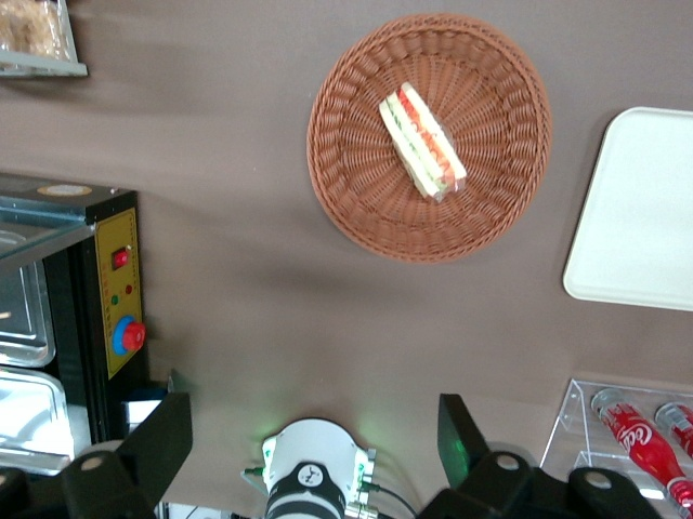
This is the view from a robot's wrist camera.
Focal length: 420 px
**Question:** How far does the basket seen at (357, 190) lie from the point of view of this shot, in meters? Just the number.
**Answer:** 0.574

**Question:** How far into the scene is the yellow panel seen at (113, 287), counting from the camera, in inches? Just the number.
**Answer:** 22.5

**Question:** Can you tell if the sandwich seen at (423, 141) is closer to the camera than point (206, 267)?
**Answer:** Yes.

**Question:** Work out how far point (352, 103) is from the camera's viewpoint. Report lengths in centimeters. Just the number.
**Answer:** 53.5

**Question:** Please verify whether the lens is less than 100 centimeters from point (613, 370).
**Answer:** Yes.

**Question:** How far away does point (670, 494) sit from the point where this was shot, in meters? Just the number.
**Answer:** 0.525

